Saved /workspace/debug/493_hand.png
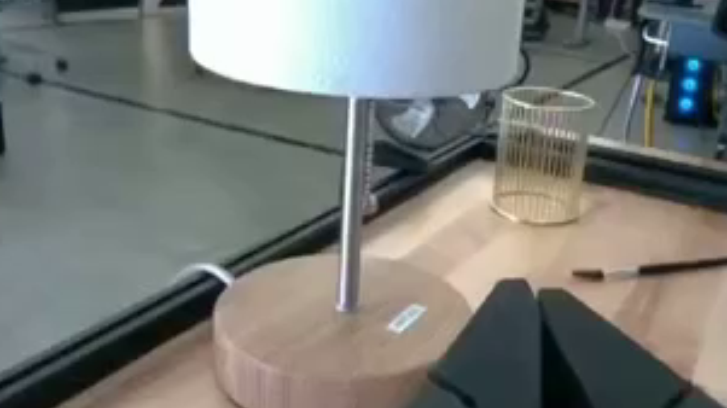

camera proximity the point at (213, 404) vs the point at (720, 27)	point at (213, 404)
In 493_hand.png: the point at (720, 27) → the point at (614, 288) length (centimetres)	25.8
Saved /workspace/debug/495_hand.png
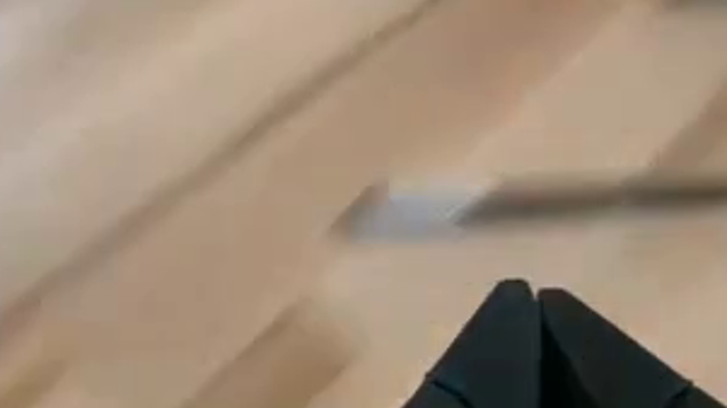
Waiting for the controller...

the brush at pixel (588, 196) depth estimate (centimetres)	21.6
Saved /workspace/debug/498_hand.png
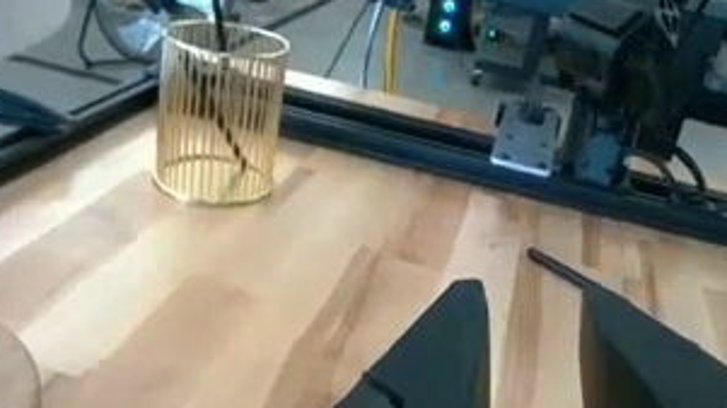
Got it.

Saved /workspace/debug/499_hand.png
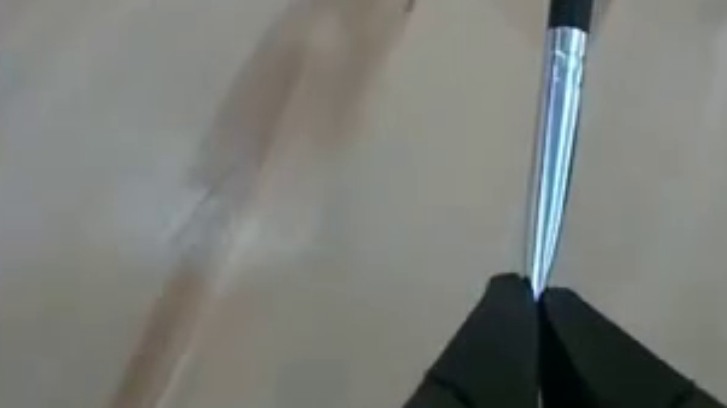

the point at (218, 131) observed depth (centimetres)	13.7
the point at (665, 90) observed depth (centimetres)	18.3
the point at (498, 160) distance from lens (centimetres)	16.0
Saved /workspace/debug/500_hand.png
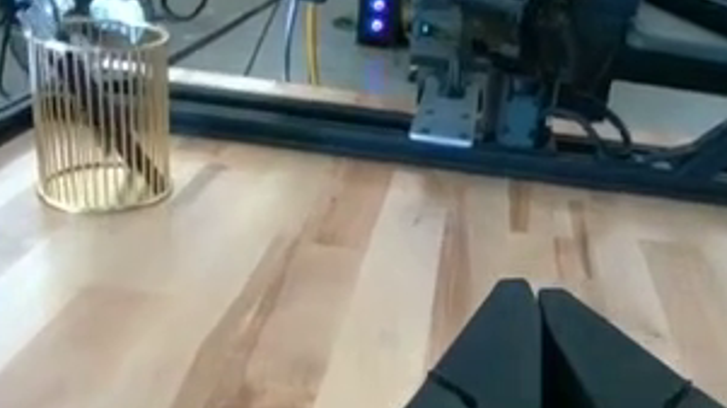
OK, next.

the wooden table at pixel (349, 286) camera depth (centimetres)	43.5
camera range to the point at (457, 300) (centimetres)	42.8
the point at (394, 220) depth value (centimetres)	51.5
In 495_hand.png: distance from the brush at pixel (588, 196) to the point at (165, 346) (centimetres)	11.7
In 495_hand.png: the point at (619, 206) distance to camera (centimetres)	21.5
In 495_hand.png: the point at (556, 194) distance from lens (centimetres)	21.6
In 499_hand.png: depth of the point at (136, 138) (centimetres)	13.2
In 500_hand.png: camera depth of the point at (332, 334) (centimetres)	39.1
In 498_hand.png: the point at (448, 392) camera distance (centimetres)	7.3
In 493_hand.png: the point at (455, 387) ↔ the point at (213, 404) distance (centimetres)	28.5
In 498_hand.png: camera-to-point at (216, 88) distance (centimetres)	50.6
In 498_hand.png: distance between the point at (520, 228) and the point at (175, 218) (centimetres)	23.7
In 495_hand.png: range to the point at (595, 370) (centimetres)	7.7
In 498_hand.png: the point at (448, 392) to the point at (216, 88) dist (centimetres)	45.3
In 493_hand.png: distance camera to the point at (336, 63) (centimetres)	30.1
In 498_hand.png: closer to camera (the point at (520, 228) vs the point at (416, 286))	point at (416, 286)
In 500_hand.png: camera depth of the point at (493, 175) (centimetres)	60.3
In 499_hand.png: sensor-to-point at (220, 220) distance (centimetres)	13.6
